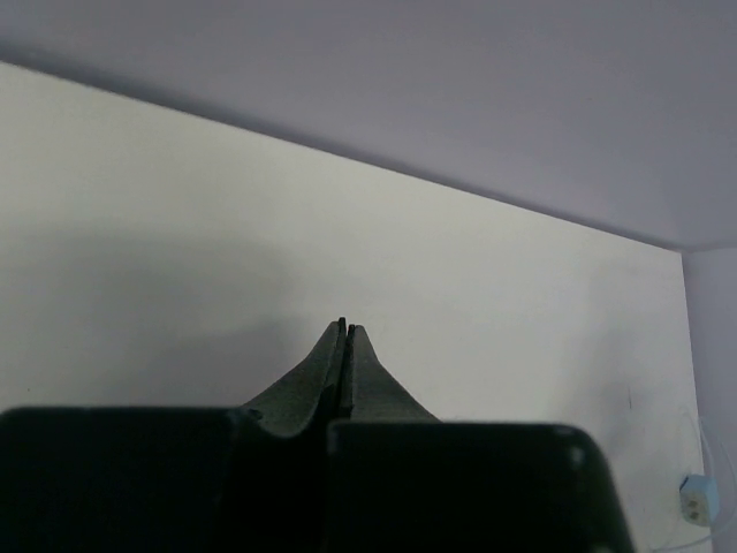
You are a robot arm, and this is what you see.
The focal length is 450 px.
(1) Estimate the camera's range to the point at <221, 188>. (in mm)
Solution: about 185 millimetres
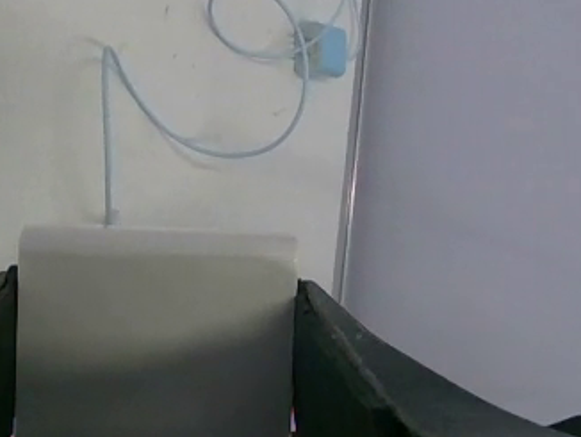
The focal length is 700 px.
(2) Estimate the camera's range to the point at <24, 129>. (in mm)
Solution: about 369 millimetres
